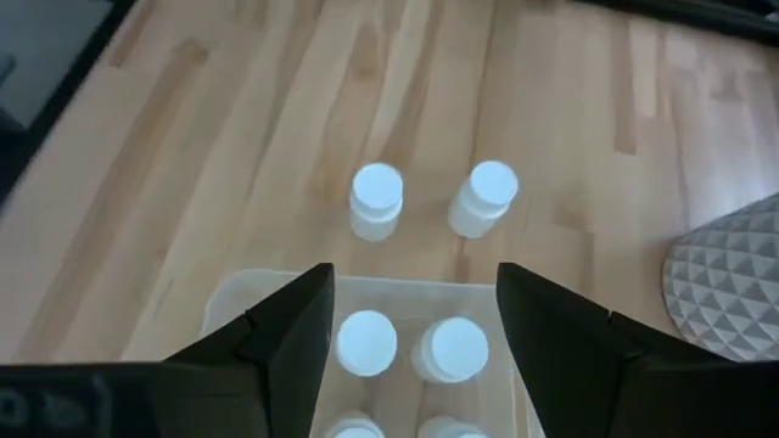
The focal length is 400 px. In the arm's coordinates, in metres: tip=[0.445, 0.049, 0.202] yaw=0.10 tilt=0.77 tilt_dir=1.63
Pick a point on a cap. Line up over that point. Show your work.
Cap: pixel (366, 342)
Spot straight below the gripper: (395, 341)
Offset right in the image ~ -0.016 m
Offset up in the image ~ -0.001 m
Image right, in the arm's axes = (cos(yaw), sin(yaw)) = (cos(0.10), sin(0.10)) = (0.995, 0.100)
Image up, in the arm's axes = (-sin(yaw), cos(yaw)) = (-0.100, 0.995)
Move = offset right * image right + offset up * image up = -0.016 * (0.995, 0.100) + (-0.001) * (-0.100, 0.995) = (-0.016, -0.003) m
New position = tip + move = (0.445, 0.049) + (-0.016, -0.003) = (0.429, 0.046) m
Distance to move = sqrt((-0.016)**2 + (-0.003)**2) = 0.016 m
Lined up already (within 0.02 m)? 0.016 < 0.02, so yes
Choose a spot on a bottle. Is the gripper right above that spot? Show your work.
Bottle: pixel (480, 206)
Spot straight below the gripper: (395, 341)
Offset right in the image ~ 0.065 m
Offset up in the image ~ 0.099 m
Image right, in the arm's axes = (cos(yaw), sin(yaw)) = (cos(0.10), sin(0.10)) = (0.995, 0.100)
Image up, in the arm's axes = (-sin(yaw), cos(yaw)) = (-0.100, 0.995)
Move = offset right * image right + offset up * image up = 0.065 * (0.995, 0.100) + 0.099 * (-0.100, 0.995) = (0.055, 0.105) m
New position = tip + move = (0.445, 0.049) + (0.055, 0.105) = (0.500, 0.154) m
Distance to move = sqrt(0.055**2 + 0.105**2) = 0.119 m
Lined up (within 0.02 m)? 0.119 >= 0.02, so no
